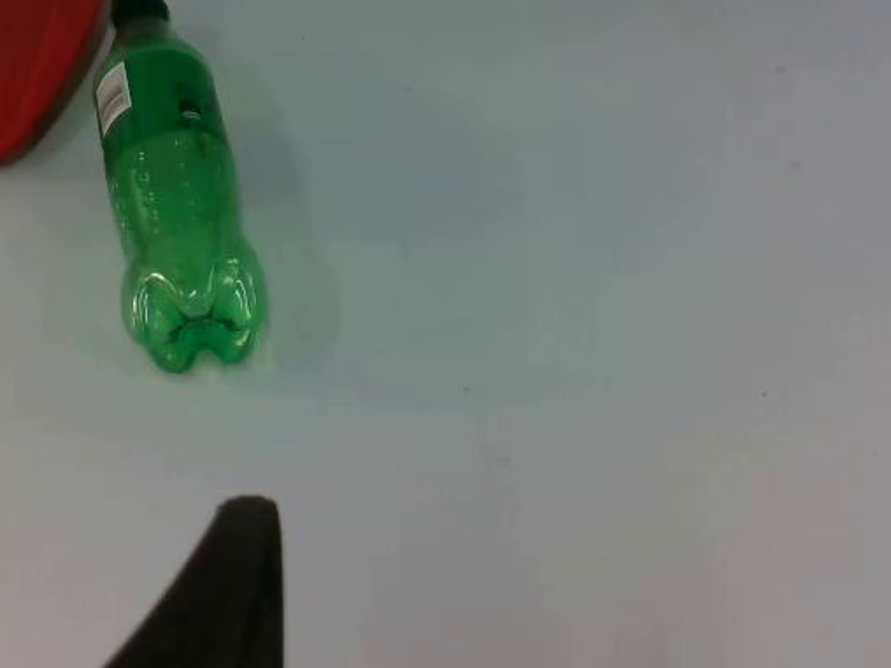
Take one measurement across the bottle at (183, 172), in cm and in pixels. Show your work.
Real span ≈ 5.9 cm
Opposite edges: (107, 182), (234, 166)
Span in the image = √((234 - 107)² + (182 - 166)²) = 128 px
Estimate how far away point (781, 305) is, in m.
0.495
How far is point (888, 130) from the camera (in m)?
0.568
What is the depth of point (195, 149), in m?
0.485
